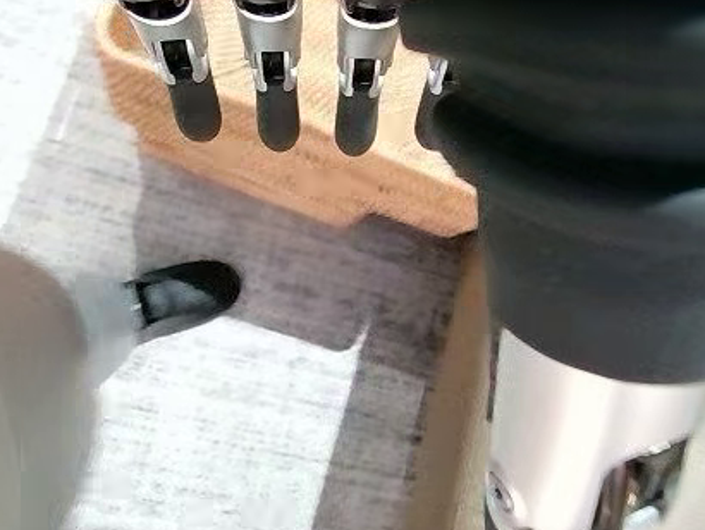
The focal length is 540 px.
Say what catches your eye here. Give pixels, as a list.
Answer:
- basket (313, 171)

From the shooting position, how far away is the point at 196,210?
0.585 meters

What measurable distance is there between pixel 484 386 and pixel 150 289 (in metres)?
0.326

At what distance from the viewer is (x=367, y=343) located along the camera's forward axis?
0.631m

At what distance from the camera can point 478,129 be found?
0.070 meters

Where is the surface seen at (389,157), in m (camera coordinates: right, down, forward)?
(0.028, -0.086, 0.429)

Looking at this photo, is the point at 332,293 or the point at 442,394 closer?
the point at 442,394

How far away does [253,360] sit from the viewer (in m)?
0.583

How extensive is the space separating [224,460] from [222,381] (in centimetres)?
8.1

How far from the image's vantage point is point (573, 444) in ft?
0.251

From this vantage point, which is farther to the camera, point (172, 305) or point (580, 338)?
point (172, 305)

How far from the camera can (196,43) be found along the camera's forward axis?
139 mm

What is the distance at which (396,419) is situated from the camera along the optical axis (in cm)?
63.0

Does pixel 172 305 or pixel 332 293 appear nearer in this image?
pixel 172 305

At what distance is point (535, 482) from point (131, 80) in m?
0.393

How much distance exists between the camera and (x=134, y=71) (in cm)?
37.1

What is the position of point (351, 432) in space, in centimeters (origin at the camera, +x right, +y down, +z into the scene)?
(-0.2, 18.8, 60.9)

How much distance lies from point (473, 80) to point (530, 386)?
4.2cm
